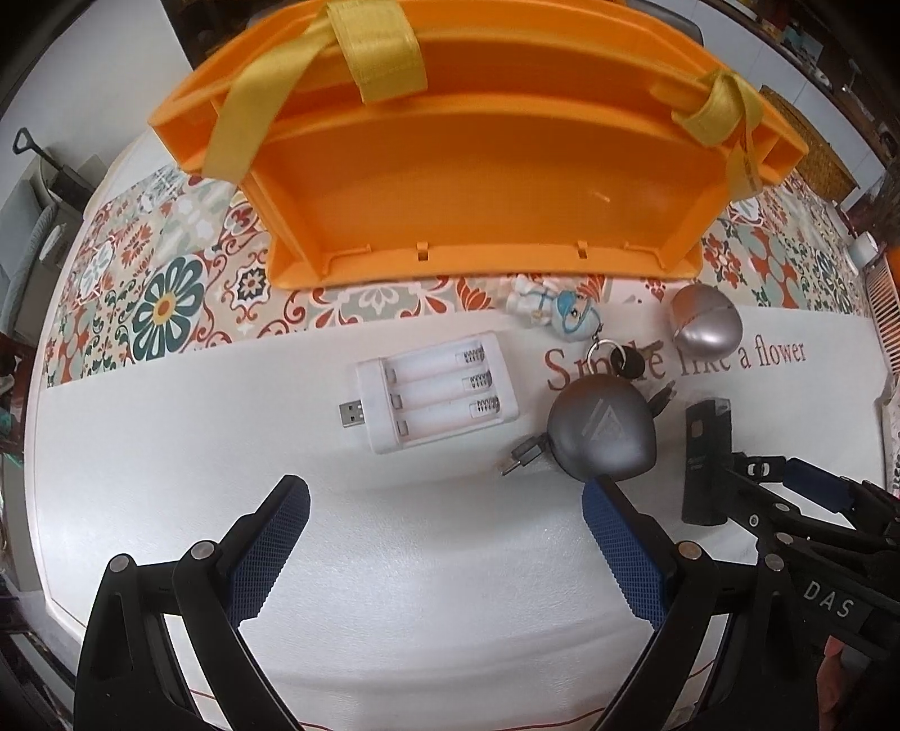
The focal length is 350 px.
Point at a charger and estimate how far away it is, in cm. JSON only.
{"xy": [436, 394], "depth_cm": 17.7}
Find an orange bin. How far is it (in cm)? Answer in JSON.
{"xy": [478, 186], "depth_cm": 14.2}
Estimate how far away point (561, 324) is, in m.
0.173
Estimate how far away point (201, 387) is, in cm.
18.6
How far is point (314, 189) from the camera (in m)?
0.133
